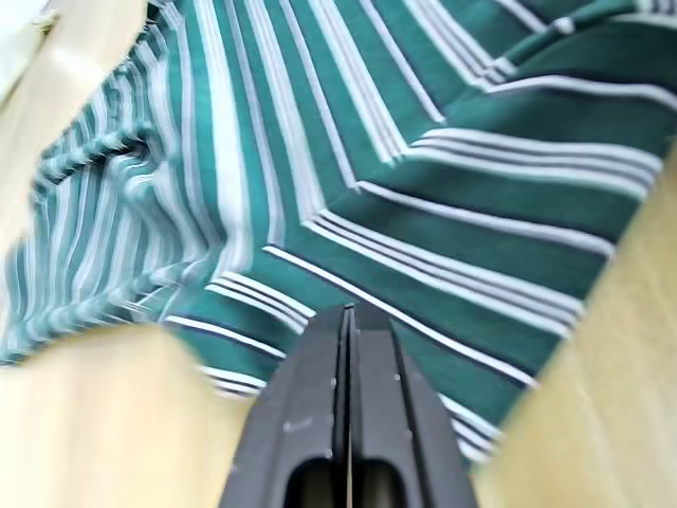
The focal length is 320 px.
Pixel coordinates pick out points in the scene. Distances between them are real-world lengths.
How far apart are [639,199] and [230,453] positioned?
15.2 centimetres

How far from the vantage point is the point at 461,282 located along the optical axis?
0.311ft

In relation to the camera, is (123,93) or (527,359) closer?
(527,359)

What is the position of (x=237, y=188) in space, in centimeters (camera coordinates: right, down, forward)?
(-5.2, -4.3, 15.9)

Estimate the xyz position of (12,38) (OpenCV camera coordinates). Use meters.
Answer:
(-0.578, -0.414, 0.532)

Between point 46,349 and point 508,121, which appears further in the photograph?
point 46,349

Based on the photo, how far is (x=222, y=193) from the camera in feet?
0.535

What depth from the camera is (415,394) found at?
0.209 ft

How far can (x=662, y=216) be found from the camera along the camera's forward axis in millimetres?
85

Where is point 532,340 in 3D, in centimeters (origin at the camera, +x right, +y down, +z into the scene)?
(4.8, 1.6, 8.1)

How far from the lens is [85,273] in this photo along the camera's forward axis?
0.217 metres

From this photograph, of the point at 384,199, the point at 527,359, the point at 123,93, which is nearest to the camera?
the point at 527,359

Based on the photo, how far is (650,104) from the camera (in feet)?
0.261

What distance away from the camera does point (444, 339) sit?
0.296 feet

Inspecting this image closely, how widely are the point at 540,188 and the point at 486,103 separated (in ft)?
0.109

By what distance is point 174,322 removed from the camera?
139mm

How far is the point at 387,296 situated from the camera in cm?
10.2

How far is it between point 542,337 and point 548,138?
54 millimetres

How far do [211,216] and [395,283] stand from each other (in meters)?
0.102

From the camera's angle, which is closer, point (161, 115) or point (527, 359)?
point (527, 359)

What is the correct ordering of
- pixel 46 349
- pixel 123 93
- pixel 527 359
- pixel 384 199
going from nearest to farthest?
1. pixel 527 359
2. pixel 384 199
3. pixel 46 349
4. pixel 123 93

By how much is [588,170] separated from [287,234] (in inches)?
3.90

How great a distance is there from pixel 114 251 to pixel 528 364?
23.4cm
